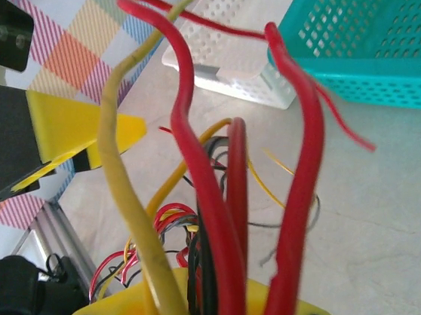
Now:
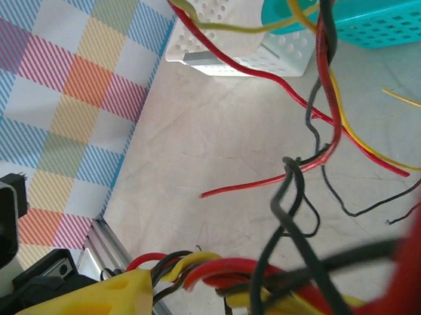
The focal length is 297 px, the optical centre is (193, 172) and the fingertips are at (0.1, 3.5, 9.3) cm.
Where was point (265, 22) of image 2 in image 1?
[270, 57]
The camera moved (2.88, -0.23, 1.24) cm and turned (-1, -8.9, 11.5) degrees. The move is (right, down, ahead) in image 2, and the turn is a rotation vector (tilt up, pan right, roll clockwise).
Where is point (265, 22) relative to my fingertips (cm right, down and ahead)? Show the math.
Same point in image 1: (270, 57)
Lens distortion: small
Without the rotation = (270, 57) rotated by (1, 8.9, -11.5) degrees = (295, 27)
Shift in x = 295 - 265 = 30 px
Pixels from centre = 295 - 193 = 102 px
Depth = (focal length * move right - pixels from centre * move ahead) / shift = (297 * 2.88 - 102 * 1.24) / 30 = (855.36 - 126.48) / 30 = 728.88 / 30 = 24.3 cm
Right of the camera = (x - centre x) * depth / focal length = (265 - 193) * 24.3 / 297 = 5.9 cm
Down from the camera = (y - centre y) * depth / focal length = (22 - 172) * 24.3 / 297 = -12.3 cm
Offset = (right, down, depth) - fingertips = (5.9, -12.3, 24.3) - (0.1, 3.5, 9.3) = (5.8, -15.8, 15.0) cm
Between the fingers? no
